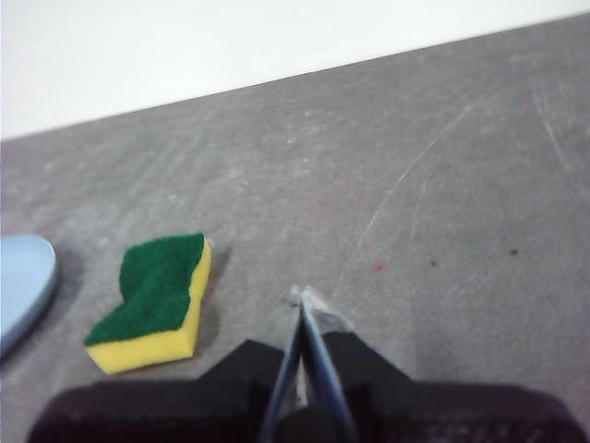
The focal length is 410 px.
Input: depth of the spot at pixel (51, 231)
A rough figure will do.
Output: Approx. 48 centimetres.
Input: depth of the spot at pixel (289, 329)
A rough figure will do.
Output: Approx. 10 centimetres.
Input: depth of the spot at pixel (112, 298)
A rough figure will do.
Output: Approx. 35 centimetres.
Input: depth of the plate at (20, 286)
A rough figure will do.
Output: Approx. 38 centimetres.
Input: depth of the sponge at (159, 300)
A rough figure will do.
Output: Approx. 28 centimetres.
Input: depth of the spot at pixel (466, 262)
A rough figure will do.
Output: Approx. 28 centimetres.
